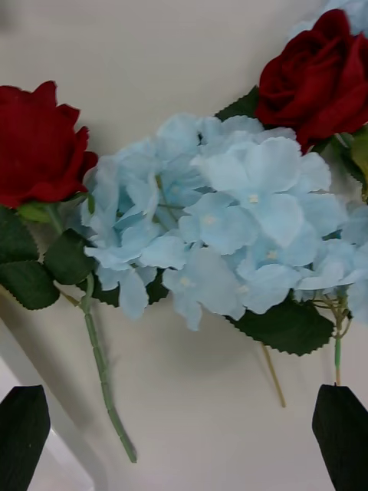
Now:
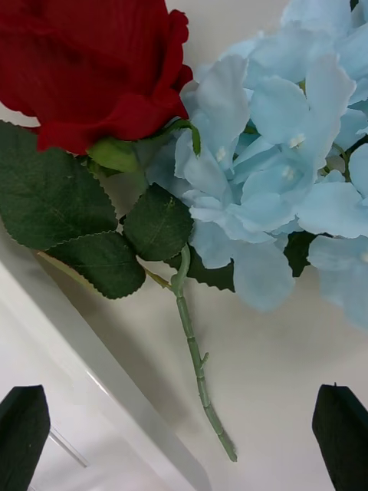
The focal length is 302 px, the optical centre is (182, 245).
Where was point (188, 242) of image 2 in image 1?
[94, 271]
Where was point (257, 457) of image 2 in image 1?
[154, 458]
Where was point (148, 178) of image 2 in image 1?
[66, 225]
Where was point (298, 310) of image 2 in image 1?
[182, 328]
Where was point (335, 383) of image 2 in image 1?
[215, 390]
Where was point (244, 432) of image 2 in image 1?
[143, 434]
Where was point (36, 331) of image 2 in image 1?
out of view
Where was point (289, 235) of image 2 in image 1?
[156, 269]
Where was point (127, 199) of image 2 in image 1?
[52, 238]
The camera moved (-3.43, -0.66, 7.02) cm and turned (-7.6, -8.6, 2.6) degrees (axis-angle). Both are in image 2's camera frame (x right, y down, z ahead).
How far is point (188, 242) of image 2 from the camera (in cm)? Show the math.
Same point in image 1: (94, 271)
Lens distortion: small
Corrected for the turn = (94, 271) rotated by (7.6, 8.6, -2.6) degrees = (142, 233)
Shift in x = 142 - 188 = -46 px
Pixels from centre = 142 - 182 = -40 px
Depth = (focal length * move right - pixels from centre * move ahead) / shift = (302 * (-3.43) - (-40) * 7.02) / (-46) = (-1035.86 - (-280.8)) / (-46) = -755.06 / (-46) = 16.4 cm
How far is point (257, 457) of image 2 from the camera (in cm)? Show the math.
Same point in image 1: (154, 458)
Lens distortion: small
Corrected for the turn = (154, 458) rotated by (7.6, 8.6, -2.6) degrees = (208, 403)
Shift in y = 403 - 457 = -54 px
Pixels from centre = 403 - 245 = 158 px
Depth = (focal length * move down - pixels from centre * move ahead) / shift = (302 * (-0.66) - 158 * 7.02) / (-54) = (-199.32 - 1109.16) / (-54) = -1308.48 / (-54) = 24.2 cm
